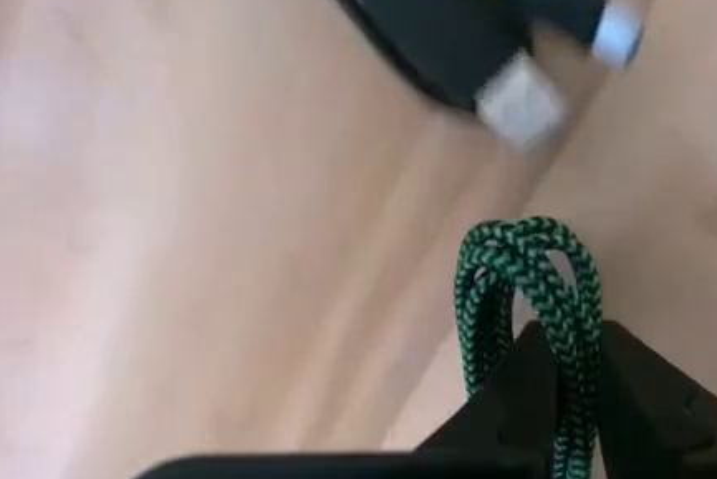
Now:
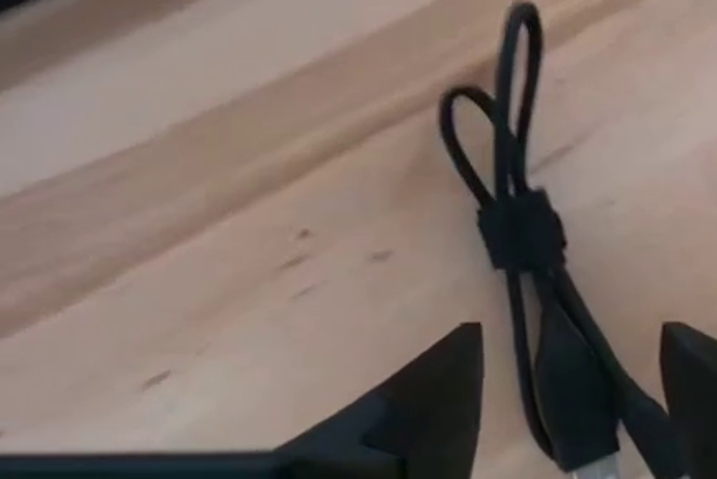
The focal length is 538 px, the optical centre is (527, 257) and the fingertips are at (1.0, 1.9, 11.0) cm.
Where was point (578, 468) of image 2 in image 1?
[481, 90]
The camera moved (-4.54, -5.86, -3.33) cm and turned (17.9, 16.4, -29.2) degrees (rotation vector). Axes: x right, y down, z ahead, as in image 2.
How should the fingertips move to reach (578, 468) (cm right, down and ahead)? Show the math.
Same point in image 1: (481, 90)
Lens distortion: small
Corrected for the turn = (481, 90) rotated by (-17.9, -16.4, 29.2) degrees = (378, 214)
Disparity in y = 214 - 468 = -254 px
Pixels from centre = 214 - 257 = -43 px
Depth = (focal length × move down - pixels from centre × move ahead) / disparity = (538 × (-5.86) - (-43) × (-3.33)) / (-254) = (-3152.68 - 143.19) / (-254) = -3295.87 / (-254) = 13.0 cm
Right of the camera = (x - centre x) × depth / focal length = (578 - 527) × 13.0 / 538 = 1.2 cm
Down from the camera = (y - centre y) × depth / focal length = (468 - 257) × 13.0 / 538 = 5.1 cm
Offset = (right, down, depth) - fingertips = (1.2, 5.1, 13.0) - (1.0, 1.9, 11.0) = (0.2, 3.2, 2.0) cm
Would closing now pinch that exact spot? no
